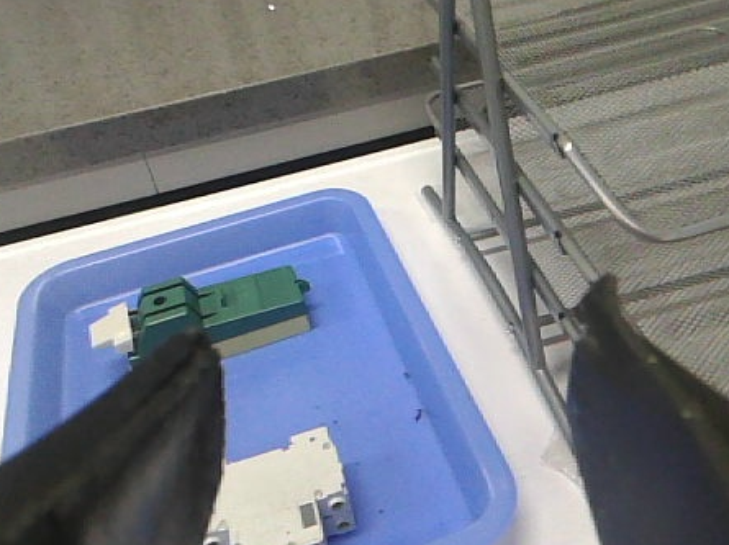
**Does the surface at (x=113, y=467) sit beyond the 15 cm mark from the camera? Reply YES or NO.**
NO.

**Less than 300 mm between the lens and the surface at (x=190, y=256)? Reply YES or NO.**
NO.

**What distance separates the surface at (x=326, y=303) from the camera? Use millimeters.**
576 mm.

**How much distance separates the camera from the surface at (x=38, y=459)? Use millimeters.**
81 mm.

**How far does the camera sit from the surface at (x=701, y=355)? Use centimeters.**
47.6 cm.

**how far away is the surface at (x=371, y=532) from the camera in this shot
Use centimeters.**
43.7 cm.

